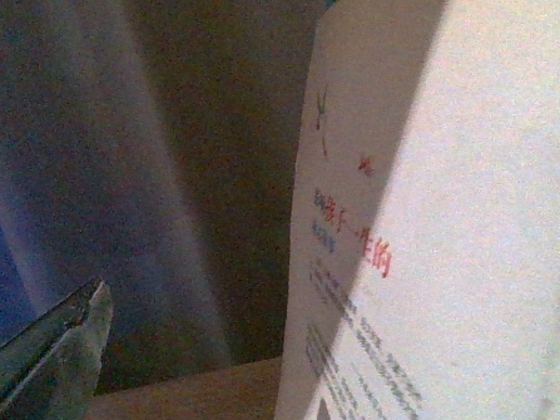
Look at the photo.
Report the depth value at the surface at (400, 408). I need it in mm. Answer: 94 mm
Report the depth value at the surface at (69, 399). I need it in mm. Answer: 85 mm
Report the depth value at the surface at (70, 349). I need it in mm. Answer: 83 mm
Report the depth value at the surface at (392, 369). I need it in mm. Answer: 98 mm
